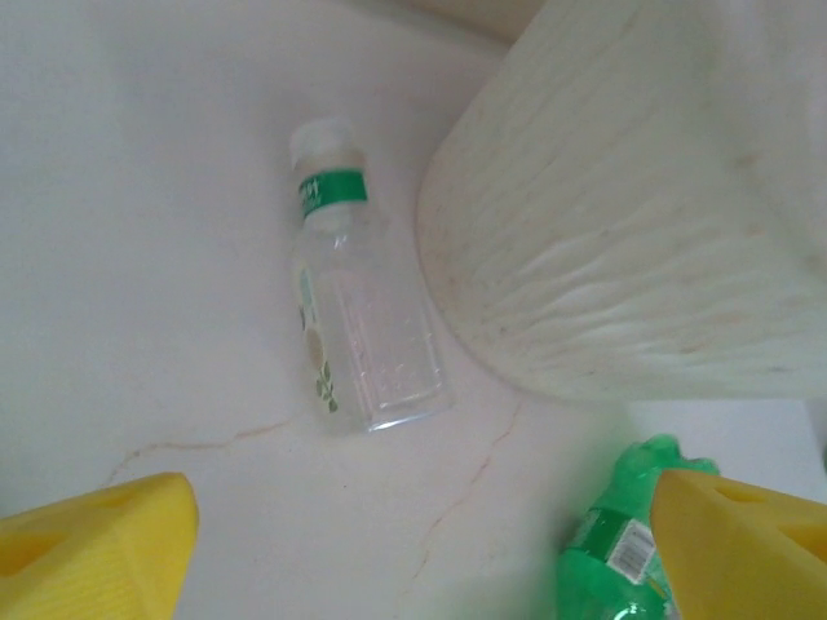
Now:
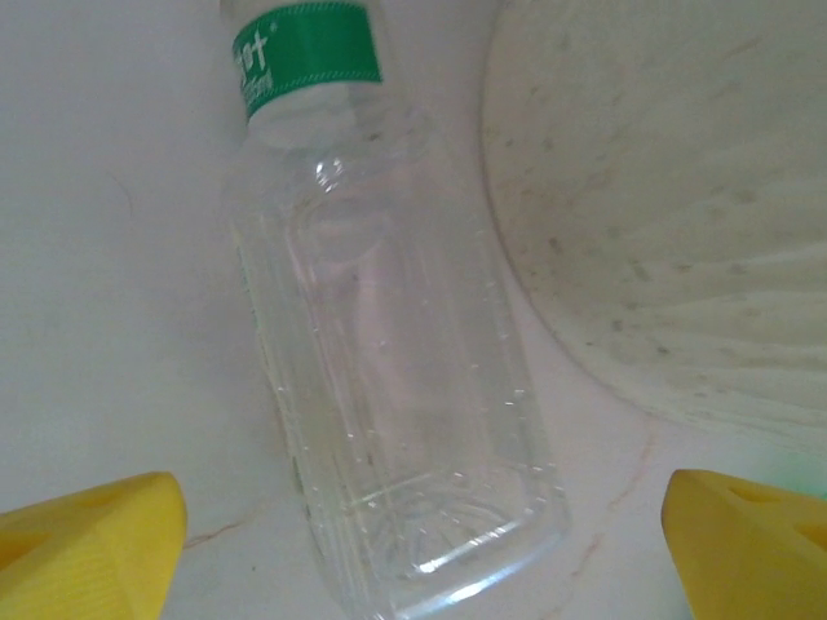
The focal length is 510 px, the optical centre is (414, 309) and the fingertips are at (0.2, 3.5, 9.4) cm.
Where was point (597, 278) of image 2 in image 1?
[471, 295]
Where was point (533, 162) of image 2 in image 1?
[440, 240]
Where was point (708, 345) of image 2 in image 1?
[516, 320]
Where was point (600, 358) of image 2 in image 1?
[480, 345]
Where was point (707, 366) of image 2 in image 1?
[520, 333]
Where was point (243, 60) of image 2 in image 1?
[306, 190]
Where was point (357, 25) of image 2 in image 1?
[357, 177]
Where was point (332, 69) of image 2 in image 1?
[345, 195]
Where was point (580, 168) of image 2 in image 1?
[459, 242]
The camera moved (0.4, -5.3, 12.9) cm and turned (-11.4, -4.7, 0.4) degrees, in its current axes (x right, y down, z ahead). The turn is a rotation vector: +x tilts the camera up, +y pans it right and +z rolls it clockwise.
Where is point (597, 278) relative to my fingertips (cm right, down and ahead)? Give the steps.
Match in image 1: (471, 295)
Lens distortion: small
Without the rotation = (471, 295) rotated by (11.4, 4.7, -0.4) degrees = (516, 190)
Shift in y = 190 - 278 = -88 px
Pixels from centre = 190 - 309 = -119 px
Depth = (focal length * move down - pixels from centre * move ahead) / shift = (510 * (-5.3) - (-119) * 12.9) / (-88) = (-2703 - (-1535.1)) / (-88) = -1167.9 / (-88) = 13.3 cm
Right of the camera = (x - centre x) * depth / focal length = (597 - 414) * 13.3 / 510 = 4.8 cm
Down from the camera = (y - centre y) * depth / focal length = (278 - 309) * 13.3 / 510 = -0.8 cm
Offset = (right, down, depth) - fingertips = (4.8, -0.8, 13.3) - (0.2, 3.5, 9.4) = (4.6, -4.3, 3.9) cm
Between the fingers? no
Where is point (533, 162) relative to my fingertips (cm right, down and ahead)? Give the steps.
Match in image 1: (440, 240)
Lens distortion: small
Without the rotation = (440, 240) rotated by (11.4, 4.7, -0.4) degrees = (484, 131)
Shift in x = 484 - 533 = -49 px
Pixels from centre = 484 - 414 = 70 px
Depth = (focal length * move right - pixels from centre * move ahead) / shift = (510 * 0.4 - 70 * 12.9) / (-49) = (204 - 903) / (-49) = -699 / (-49) = 14.3 cm
Right of the camera = (x - centre x) * depth / focal length = (533 - 414) * 14.3 / 510 = 3.3 cm
Down from the camera = (y - centre y) * depth / focal length = (162 - 309) * 14.3 / 510 = -4.1 cm
Offset = (right, down, depth) - fingertips = (3.3, -4.1, 14.3) - (0.2, 3.5, 9.4) = (3.1, -7.6, 4.9) cm
Between the fingers? no
